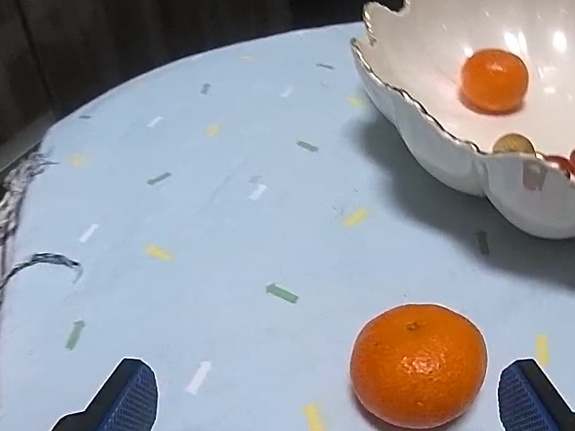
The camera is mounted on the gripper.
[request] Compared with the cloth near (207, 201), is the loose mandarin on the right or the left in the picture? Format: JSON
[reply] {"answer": "right"}
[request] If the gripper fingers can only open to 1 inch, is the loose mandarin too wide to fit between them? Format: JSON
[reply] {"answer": true}
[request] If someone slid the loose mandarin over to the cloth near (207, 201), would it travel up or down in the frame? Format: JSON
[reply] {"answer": "up"}
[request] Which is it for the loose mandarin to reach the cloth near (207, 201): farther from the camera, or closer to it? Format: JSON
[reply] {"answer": "farther"}
